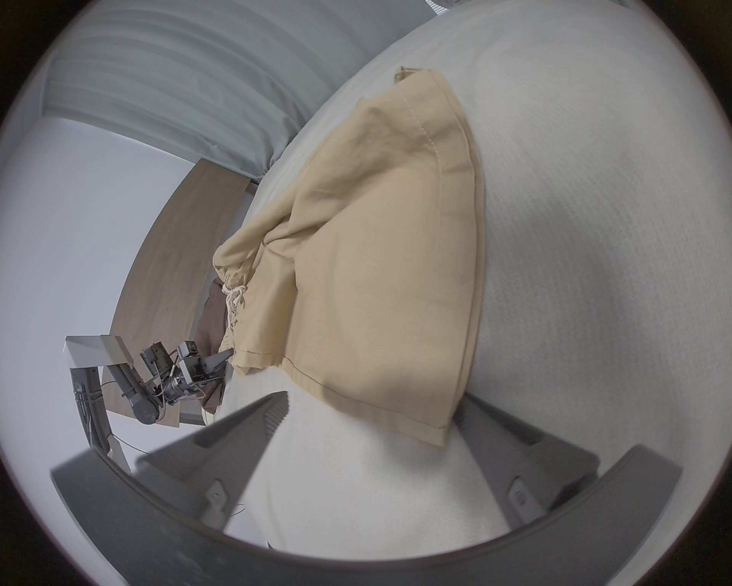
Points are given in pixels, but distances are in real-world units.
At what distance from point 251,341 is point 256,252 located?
172 mm

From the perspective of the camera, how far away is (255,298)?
0.965ft

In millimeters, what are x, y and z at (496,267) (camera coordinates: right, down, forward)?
(51, -10, 68)

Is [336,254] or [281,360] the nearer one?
[336,254]

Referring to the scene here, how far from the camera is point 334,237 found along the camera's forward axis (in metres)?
0.142

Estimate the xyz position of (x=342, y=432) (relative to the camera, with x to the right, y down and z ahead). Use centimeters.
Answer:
(-1.4, 8.0, 10.0)

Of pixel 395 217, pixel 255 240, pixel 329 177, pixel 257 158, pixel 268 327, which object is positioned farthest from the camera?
pixel 257 158

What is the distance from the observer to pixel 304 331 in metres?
0.159

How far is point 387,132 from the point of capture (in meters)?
0.103

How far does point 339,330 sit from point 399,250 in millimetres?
60

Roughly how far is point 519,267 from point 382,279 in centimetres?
6.8

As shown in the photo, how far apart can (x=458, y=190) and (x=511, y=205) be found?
3.0cm

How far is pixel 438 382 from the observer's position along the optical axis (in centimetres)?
7.3

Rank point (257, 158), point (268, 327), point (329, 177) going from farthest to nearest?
point (257, 158) > point (268, 327) > point (329, 177)

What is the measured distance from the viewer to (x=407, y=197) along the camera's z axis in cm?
11.5

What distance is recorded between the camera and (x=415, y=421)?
74 millimetres

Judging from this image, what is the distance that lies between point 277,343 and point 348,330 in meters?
0.104

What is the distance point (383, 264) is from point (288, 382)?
5.17 inches

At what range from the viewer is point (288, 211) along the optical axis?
0.622 ft

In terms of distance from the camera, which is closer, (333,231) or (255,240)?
(333,231)

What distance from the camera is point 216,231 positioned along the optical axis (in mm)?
921

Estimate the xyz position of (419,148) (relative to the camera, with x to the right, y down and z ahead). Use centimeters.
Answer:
(3.4, -9.0, 10.4)
